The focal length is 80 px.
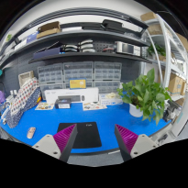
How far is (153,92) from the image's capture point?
0.445 m

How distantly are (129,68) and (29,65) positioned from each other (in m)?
1.333

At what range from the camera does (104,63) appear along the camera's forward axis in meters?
0.724

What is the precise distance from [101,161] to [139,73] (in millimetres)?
1384

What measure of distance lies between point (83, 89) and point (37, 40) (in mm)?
710

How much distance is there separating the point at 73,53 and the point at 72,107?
460 mm

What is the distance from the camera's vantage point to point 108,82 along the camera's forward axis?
0.813 meters

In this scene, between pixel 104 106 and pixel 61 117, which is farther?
pixel 104 106

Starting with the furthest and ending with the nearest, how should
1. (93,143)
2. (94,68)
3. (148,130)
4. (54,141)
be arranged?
(94,68) → (148,130) → (93,143) → (54,141)

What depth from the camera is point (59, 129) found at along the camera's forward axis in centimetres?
44.8

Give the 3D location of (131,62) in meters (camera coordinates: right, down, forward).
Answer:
(0.488, -0.406, 0.907)

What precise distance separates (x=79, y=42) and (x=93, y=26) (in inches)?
8.28

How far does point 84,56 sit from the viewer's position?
81.7 cm

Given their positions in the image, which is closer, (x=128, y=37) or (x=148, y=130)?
(x=148, y=130)

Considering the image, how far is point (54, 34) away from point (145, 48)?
3.715ft

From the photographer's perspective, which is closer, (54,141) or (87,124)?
(54,141)

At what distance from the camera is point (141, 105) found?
495 millimetres

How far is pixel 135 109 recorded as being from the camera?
1.780 ft

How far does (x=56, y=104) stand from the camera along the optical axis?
2.164ft

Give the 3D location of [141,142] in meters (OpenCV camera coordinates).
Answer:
(0.060, 0.061, 0.073)

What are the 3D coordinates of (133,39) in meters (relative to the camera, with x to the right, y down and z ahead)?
(0.391, -0.540, 0.587)

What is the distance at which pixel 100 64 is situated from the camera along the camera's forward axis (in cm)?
72.4

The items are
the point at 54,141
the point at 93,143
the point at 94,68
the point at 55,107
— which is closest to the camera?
the point at 54,141
